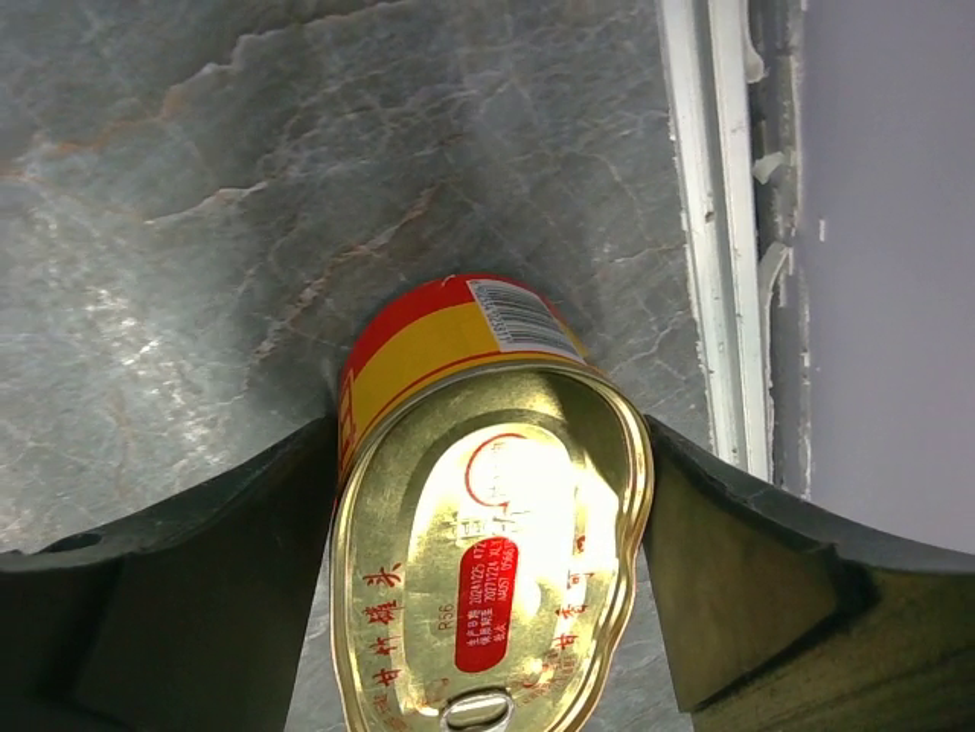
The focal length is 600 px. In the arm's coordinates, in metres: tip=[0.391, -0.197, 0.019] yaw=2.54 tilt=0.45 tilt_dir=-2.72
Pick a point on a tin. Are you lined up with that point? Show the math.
Tin: at (495, 464)
Where the gripper would land: (480, 435)
Error right in the picture ≈ -0.004 m
Error up in the picture ≈ 0.014 m (measured in the arm's xy plane; from this camera angle, the point appears below the landing spot)
Picture right, in the arm's axes = (cos(yaw), sin(yaw)) = (cos(2.54), sin(2.54)) = (-0.824, 0.566)
Picture up, in the arm's axes = (-sin(yaw), cos(yaw)) = (-0.566, -0.824)
Move = error right × picture right + error up × picture up = -0.004 × (-0.824, 0.566) + 0.014 × (-0.566, -0.824) = (-0.005, -0.014) m
Target = tip + move = (0.391, -0.197) + (-0.005, -0.014) = (0.386, -0.211) m
Distance to move = √((-0.005)² + (-0.014)²) = 0.015 m
Lined up (within 0.02 m)? 0.015 < 0.02, so yes
